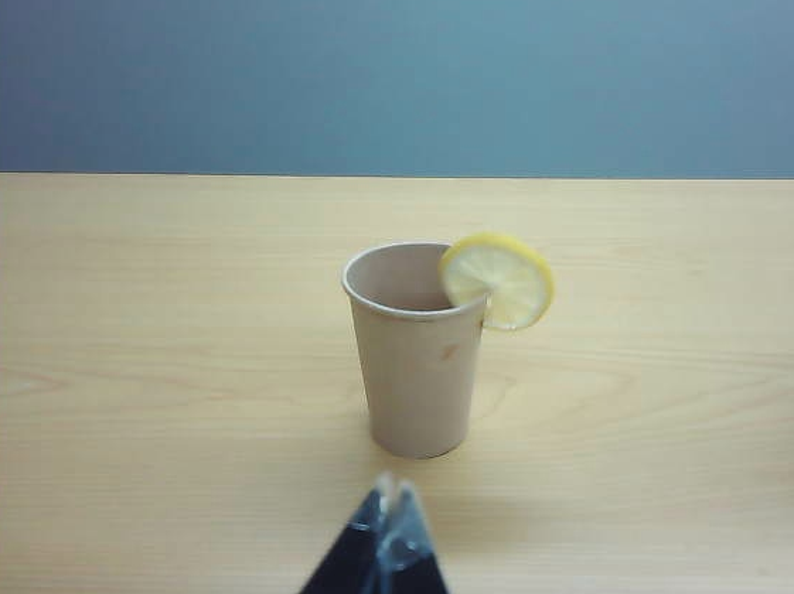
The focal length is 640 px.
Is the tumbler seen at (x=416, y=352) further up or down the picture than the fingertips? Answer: Up
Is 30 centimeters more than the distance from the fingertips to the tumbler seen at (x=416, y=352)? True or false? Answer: True
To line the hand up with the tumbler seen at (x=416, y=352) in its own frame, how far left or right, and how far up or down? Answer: Left: 0.7 centimeters and down: 9.9 centimeters
